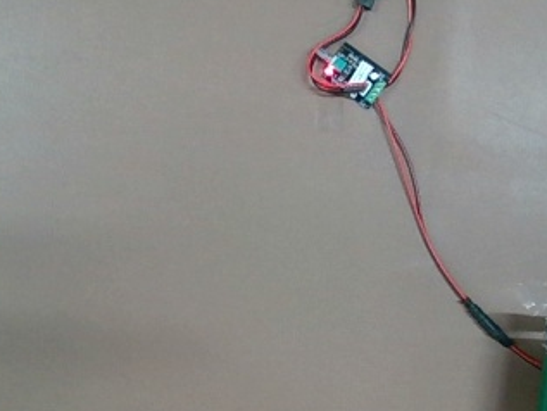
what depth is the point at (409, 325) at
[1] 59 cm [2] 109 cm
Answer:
1
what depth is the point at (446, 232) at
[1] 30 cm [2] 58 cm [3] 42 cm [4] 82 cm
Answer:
2
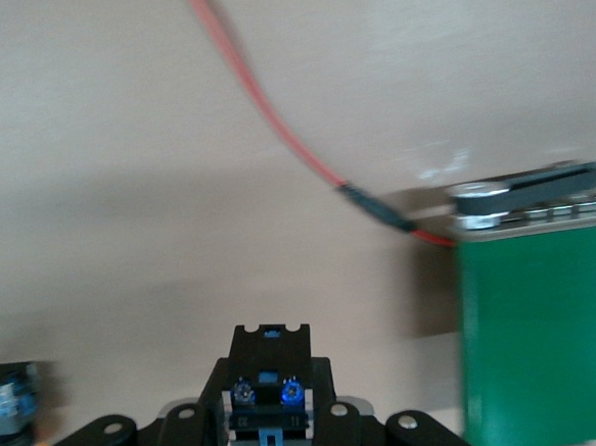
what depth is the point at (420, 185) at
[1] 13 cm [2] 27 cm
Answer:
2
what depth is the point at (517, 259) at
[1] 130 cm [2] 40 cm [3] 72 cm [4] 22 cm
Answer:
4
